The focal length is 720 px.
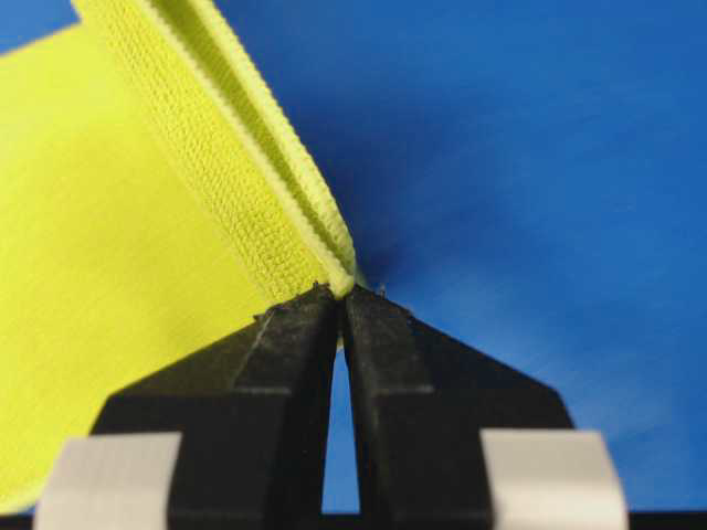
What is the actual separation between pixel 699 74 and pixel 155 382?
0.853 feet

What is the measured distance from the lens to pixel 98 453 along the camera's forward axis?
77mm

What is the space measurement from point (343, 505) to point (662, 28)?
215 mm

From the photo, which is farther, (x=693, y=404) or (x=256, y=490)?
(x=693, y=404)

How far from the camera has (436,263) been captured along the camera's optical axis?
25.3cm

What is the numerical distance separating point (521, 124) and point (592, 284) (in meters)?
0.064

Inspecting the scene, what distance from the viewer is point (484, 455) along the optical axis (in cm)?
7.7

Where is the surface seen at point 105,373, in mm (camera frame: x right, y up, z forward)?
(-72, -29, 213)

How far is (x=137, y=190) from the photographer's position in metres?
0.226

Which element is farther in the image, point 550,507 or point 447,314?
point 447,314

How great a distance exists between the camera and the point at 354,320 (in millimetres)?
125

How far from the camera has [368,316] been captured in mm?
126

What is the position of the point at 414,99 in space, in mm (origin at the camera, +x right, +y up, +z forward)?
(24, 64, 262)

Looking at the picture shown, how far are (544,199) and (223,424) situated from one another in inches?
8.04

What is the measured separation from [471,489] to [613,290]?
199mm

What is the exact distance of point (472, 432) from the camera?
3.08 inches

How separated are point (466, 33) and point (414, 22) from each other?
0.020 m

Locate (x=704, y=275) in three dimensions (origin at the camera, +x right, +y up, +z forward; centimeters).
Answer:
(13.0, 0.0, 26.2)

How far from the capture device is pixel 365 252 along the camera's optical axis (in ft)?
0.823

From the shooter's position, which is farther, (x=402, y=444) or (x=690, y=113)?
(x=690, y=113)

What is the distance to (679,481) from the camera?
24.8 cm
